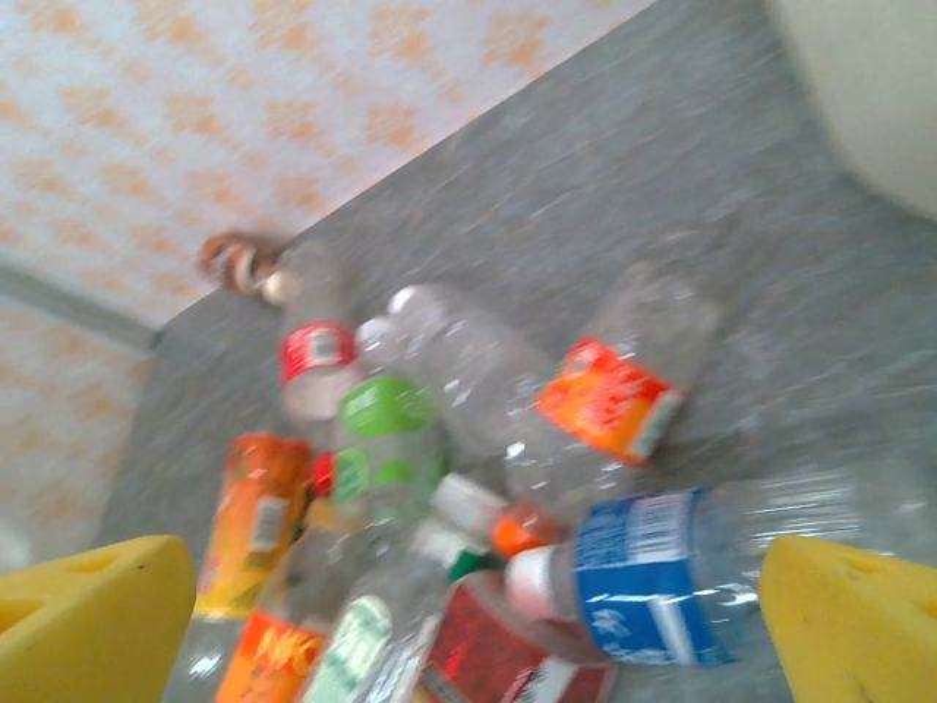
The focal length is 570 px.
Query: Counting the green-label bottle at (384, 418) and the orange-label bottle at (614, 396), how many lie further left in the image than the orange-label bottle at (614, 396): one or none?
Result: one
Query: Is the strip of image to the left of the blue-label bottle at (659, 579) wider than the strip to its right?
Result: yes
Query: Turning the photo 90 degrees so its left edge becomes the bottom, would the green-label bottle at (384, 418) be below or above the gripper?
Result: below
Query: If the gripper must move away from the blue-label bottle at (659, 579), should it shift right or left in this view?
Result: left
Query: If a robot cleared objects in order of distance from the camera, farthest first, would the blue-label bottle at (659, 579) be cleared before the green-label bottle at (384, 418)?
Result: no
